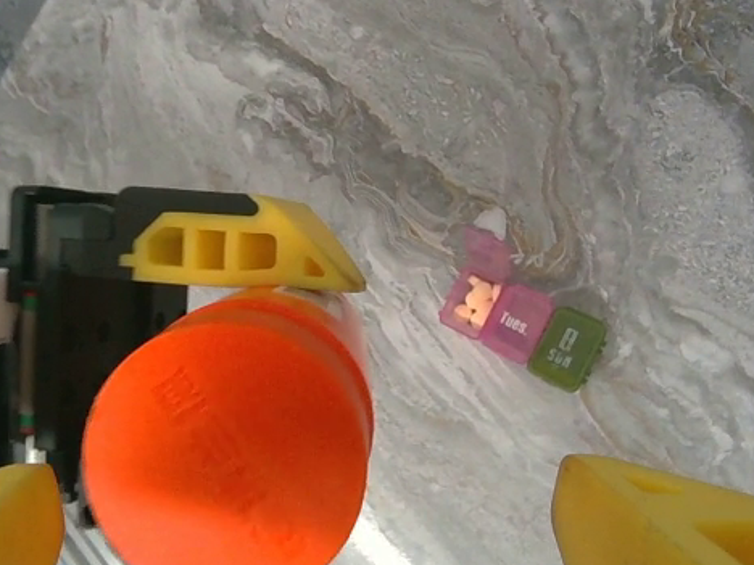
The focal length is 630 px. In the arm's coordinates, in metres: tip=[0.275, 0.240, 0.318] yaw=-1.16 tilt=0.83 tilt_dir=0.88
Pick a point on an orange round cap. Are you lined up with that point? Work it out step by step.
Orange round cap: at (227, 435)
Where the gripper would land if lowered straight down: (343, 482)
Offset right in the picture ≈ -0.018 m
Offset up in the picture ≈ 0.009 m
Picture right, in the arm's axes = (cos(yaw), sin(yaw)) = (cos(-1.16), sin(-1.16)) = (0.399, -0.917)
Picture up, in the arm's axes = (-sin(yaw), cos(yaw)) = (0.917, 0.399)
Move = offset right × picture right + offset up × picture up = -0.018 × (0.399, -0.917) + 0.009 × (0.917, 0.399) = (0.001, 0.020) m
New position = tip + move = (0.275, 0.240) + (0.001, 0.020) = (0.276, 0.260) m
Length of the move = √(0.001² + 0.020²) = 0.02002 m
Lined up (within 0.02 m)? 0.02002 ≥ 0.02, so no
